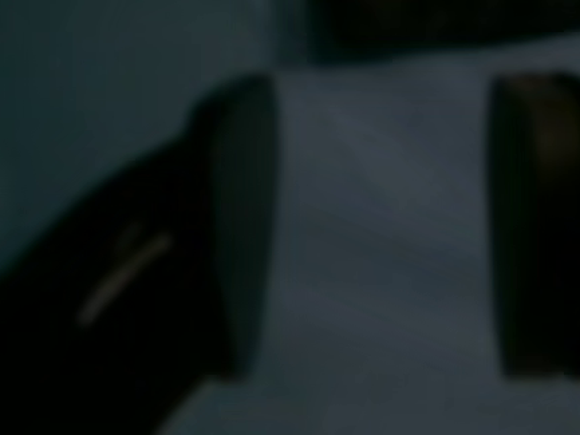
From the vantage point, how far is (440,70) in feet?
0.556

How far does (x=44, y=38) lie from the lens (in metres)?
0.156

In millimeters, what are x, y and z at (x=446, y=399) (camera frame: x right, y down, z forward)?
(37, 42, 167)

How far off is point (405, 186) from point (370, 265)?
20mm

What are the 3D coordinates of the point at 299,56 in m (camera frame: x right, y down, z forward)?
(0.003, -0.036, 0.164)

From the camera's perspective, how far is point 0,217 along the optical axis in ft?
0.501

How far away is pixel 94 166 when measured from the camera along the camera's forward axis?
6.15 inches

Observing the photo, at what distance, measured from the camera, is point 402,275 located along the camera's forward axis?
166 millimetres

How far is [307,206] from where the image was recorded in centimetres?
16.3

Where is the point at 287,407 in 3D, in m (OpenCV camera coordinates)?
(0.000, 0.041, 0.161)

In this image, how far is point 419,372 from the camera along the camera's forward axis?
0.166m

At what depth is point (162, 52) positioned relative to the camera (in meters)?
0.160

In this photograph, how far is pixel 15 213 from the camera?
0.503 ft
